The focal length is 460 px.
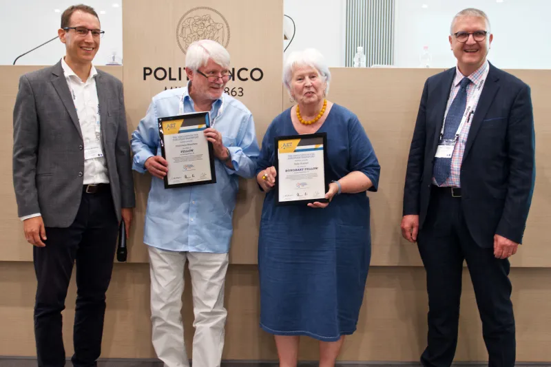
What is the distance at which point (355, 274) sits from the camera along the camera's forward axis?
2271 mm

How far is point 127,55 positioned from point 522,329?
285cm

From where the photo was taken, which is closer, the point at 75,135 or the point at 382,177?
the point at 75,135

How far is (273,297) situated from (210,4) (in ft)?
5.41

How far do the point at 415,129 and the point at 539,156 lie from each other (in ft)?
2.69

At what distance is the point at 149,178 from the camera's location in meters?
2.63

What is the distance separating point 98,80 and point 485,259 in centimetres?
212

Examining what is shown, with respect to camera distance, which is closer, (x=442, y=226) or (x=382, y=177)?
(x=442, y=226)

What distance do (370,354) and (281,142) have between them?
152 centimetres

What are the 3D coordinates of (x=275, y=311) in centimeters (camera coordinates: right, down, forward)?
(0, 63, 228)

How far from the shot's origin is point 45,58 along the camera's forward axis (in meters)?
6.18

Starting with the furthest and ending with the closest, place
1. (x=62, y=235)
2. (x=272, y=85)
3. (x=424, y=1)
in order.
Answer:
(x=424, y=1), (x=272, y=85), (x=62, y=235)

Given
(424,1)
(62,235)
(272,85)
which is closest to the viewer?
(62,235)

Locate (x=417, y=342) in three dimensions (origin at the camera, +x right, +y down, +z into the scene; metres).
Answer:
(0.87, 0.97, 2.82)

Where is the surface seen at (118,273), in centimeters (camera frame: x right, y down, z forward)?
(-95, 54, 278)

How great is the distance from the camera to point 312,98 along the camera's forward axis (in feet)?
7.13

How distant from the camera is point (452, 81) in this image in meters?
2.32

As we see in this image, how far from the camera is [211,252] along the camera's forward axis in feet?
7.72

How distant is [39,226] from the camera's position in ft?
7.12

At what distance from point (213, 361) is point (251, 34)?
5.87ft

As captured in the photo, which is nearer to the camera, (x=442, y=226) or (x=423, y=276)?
(x=442, y=226)

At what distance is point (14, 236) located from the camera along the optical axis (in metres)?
2.72

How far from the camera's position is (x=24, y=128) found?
217 centimetres
